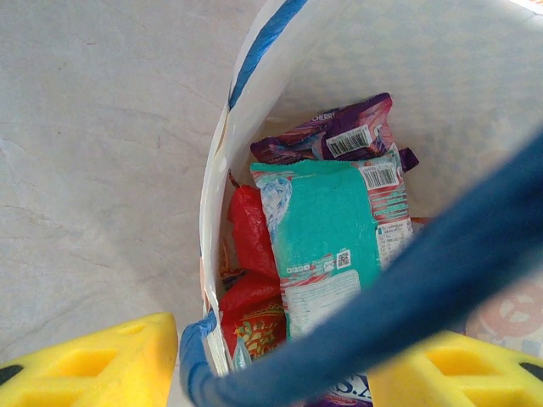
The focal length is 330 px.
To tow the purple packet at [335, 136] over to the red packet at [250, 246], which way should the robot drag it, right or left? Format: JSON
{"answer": "left"}
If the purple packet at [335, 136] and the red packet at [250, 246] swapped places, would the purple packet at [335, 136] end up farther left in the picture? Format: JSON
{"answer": "yes"}
